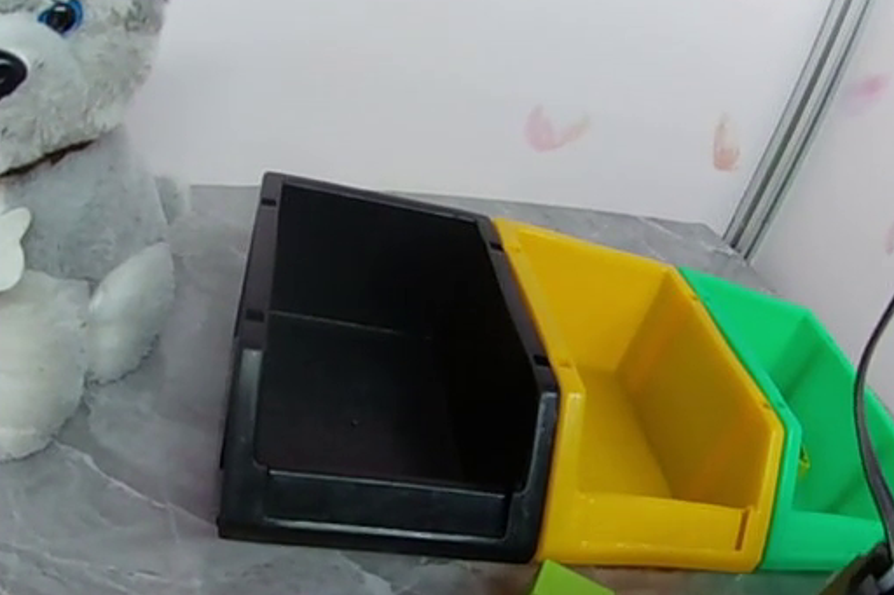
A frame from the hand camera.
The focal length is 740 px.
I'd like the distance from the camera to the grey husky plush. Reply in plain English.
Its depth is about 22.0 cm.

Width across the black bin @ x=393, y=398, please. Reply in plain English.
12.0 cm wide.

